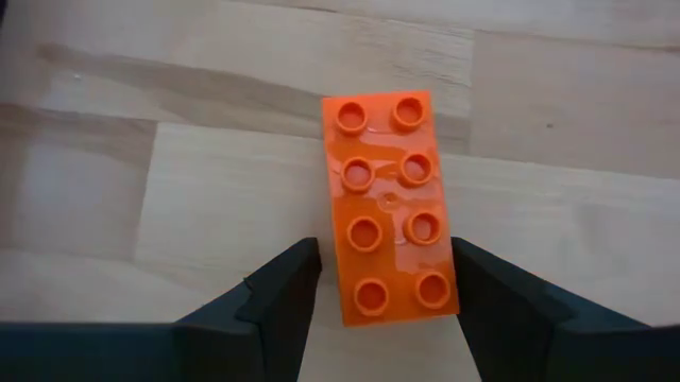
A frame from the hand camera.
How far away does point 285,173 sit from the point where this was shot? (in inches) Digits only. 4.4
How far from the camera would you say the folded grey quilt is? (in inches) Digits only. no folded grey quilt in view
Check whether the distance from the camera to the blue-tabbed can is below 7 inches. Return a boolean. not in view
